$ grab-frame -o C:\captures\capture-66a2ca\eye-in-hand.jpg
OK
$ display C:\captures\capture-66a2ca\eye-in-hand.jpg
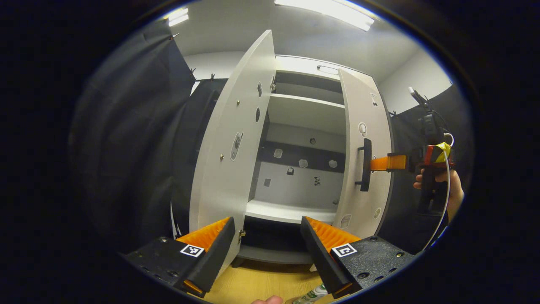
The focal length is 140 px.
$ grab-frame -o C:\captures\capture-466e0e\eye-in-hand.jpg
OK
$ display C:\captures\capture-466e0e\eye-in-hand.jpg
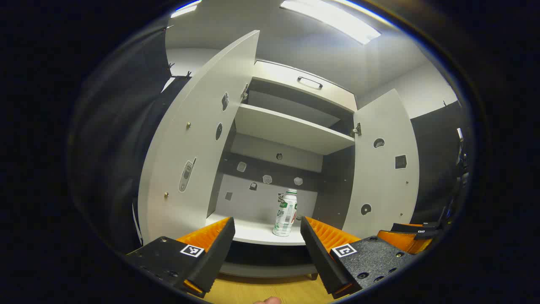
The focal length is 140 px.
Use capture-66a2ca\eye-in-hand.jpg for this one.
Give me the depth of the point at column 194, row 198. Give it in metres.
roughly 0.13 m
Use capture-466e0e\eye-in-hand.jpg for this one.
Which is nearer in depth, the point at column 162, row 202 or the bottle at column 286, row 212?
the point at column 162, row 202
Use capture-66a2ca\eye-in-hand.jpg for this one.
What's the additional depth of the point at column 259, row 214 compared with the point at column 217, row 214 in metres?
roughly 0.20 m
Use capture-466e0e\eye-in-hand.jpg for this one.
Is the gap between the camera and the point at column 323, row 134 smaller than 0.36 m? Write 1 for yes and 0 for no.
0
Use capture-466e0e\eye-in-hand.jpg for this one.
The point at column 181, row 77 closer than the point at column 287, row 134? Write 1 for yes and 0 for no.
0
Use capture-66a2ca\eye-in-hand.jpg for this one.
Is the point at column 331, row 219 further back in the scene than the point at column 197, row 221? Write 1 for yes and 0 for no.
1
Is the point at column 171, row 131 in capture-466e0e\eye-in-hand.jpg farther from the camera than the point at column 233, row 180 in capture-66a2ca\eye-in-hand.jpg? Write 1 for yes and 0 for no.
0
